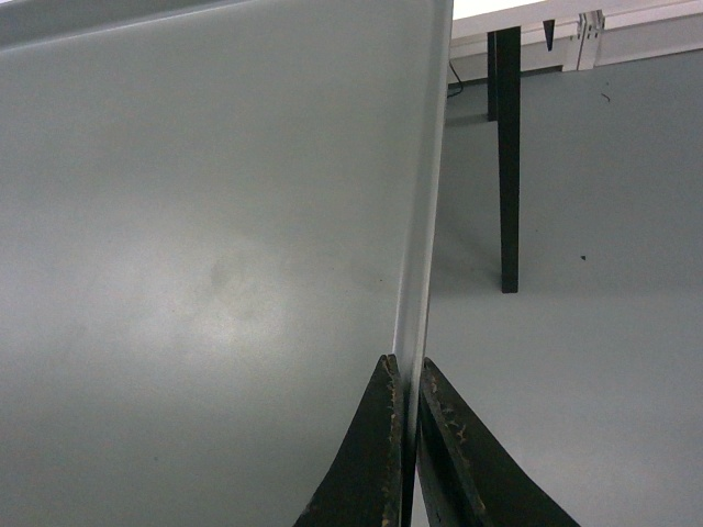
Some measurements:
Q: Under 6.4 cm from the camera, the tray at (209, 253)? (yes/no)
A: No.
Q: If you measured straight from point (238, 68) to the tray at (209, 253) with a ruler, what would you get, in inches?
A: Approximately 3.1 in.
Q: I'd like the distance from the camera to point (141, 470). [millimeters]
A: Approximately 115 mm.
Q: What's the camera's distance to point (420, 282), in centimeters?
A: Approximately 11.2 cm.
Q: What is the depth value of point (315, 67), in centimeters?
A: Approximately 15.6 cm.
